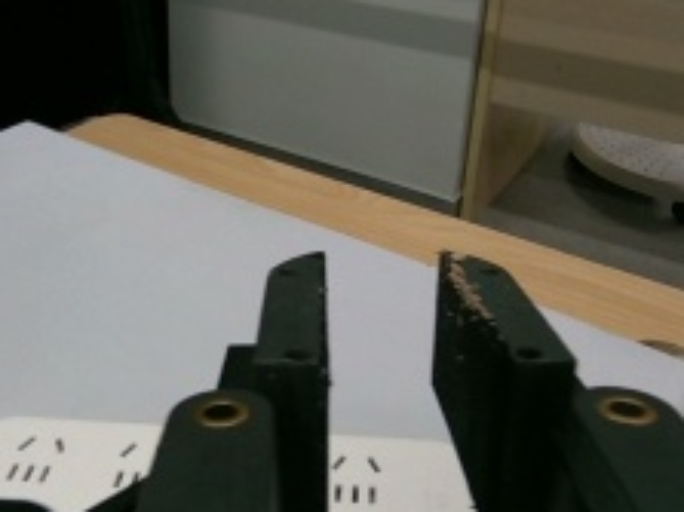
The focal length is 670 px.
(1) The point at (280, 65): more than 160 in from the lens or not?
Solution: nope
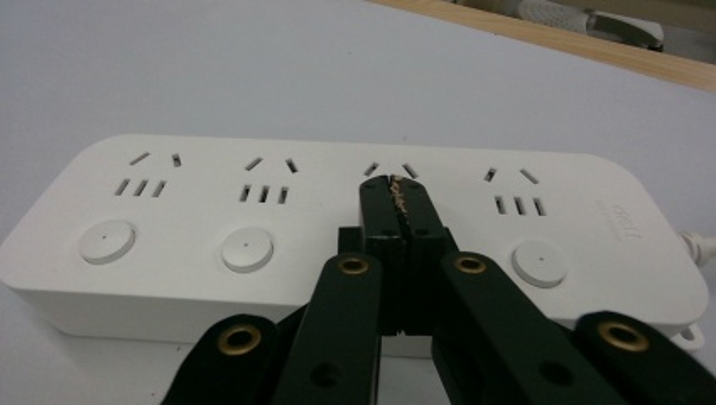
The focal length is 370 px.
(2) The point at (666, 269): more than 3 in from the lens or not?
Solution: yep
